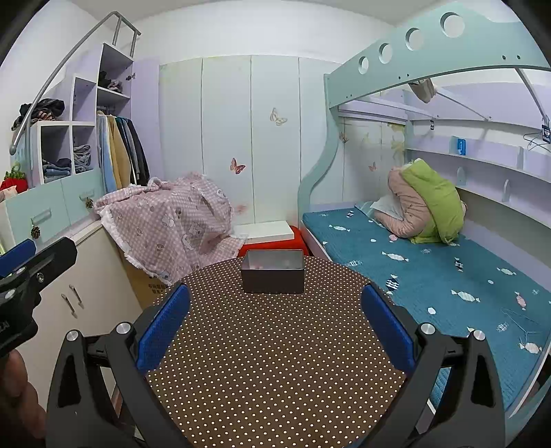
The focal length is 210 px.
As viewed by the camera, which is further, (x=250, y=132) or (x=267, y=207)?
(x=267, y=207)

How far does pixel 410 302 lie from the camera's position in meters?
0.728

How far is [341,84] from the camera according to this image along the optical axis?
1.234m

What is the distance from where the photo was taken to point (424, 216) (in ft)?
3.728

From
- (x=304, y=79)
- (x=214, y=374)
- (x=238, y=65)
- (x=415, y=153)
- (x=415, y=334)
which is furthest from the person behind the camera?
(x=415, y=153)

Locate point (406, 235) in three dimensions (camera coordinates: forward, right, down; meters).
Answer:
(1.246, 0.894, 0.071)

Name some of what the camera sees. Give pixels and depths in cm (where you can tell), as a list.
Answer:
- small dark metal box [273, 275]: 45.9 cm
- white cabinet [86, 292]
- teal mattress [430, 275]: 86.7 cm
- brown polka-dot cloth [275, 361]: 30.1 cm
- pink checked cloth [172, 223]: 94.0 cm

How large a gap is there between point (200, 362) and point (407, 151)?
2287 mm

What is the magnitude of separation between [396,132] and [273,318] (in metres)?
2.087

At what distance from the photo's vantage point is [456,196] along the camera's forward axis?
1.057m

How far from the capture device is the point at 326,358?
0.298 meters

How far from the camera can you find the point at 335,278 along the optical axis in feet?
1.697

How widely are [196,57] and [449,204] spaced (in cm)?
220.1

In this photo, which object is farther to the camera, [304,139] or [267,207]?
[267,207]

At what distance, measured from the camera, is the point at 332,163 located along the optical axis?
1.737 m

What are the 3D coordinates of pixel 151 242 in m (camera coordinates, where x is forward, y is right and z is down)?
(0.954, -0.631, 0.092)

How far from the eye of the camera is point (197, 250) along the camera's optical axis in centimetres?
123.3

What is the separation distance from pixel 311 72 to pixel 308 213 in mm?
1252
